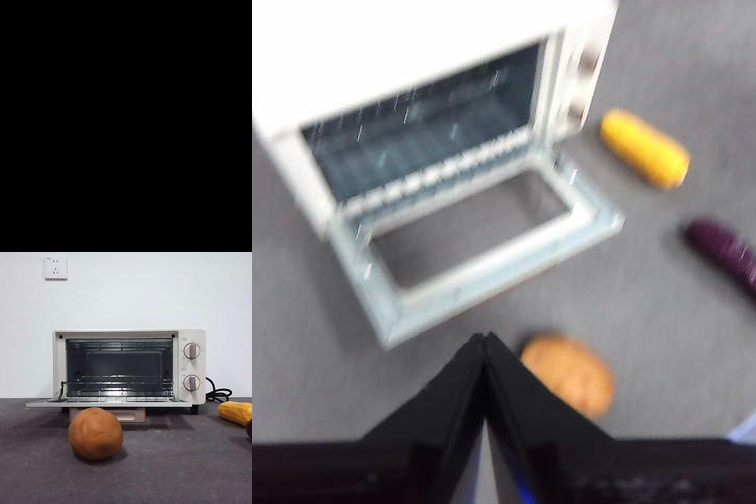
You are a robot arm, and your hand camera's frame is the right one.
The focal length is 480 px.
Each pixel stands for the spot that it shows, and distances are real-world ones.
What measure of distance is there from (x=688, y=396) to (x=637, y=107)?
0.401 meters

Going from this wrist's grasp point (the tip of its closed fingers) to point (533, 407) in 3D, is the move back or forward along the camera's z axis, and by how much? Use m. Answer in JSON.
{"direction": "back", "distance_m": 0.035}

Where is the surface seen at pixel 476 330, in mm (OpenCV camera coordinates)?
(-31, 86, 523)

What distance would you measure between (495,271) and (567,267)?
0.103m

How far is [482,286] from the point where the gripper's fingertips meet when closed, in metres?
0.371

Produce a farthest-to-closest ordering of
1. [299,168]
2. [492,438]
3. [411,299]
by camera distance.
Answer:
[411,299] > [299,168] > [492,438]

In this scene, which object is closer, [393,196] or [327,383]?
[327,383]

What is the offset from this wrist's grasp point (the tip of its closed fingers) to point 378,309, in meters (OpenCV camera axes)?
(-0.124, 0.029, 0.358)

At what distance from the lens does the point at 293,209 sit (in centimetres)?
58.6

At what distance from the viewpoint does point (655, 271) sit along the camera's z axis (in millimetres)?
565

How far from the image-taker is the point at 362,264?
508 millimetres

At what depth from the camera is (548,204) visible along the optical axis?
60.5cm

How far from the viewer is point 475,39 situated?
440 millimetres

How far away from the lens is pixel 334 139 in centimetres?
60.1

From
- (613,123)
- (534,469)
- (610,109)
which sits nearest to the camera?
(534,469)

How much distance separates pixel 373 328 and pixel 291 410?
0.372ft

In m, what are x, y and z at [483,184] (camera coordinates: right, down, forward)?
(-0.027, -0.086, 0.615)

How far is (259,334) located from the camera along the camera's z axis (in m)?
0.509

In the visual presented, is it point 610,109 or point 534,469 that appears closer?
point 534,469

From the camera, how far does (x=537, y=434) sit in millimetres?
80

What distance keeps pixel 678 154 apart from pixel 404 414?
0.582 m

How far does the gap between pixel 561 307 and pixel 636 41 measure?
0.469m

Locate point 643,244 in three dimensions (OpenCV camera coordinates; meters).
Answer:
(0.167, -0.009, 0.582)

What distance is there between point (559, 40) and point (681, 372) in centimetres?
36.0

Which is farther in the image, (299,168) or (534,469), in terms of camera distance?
(299,168)

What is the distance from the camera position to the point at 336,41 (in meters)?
0.434

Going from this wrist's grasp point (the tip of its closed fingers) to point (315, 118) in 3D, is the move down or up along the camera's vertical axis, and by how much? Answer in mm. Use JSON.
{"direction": "up", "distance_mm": 141}
